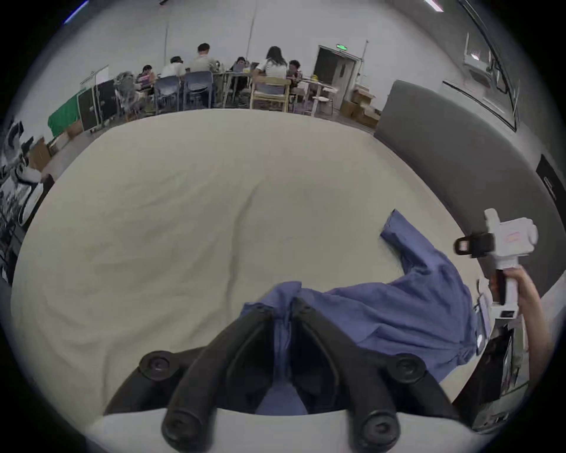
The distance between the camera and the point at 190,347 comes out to 15.8 cm.
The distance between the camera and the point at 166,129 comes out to 56.1 cm.
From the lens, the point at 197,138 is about 50.9 cm away.
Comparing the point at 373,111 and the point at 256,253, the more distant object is the point at 373,111.
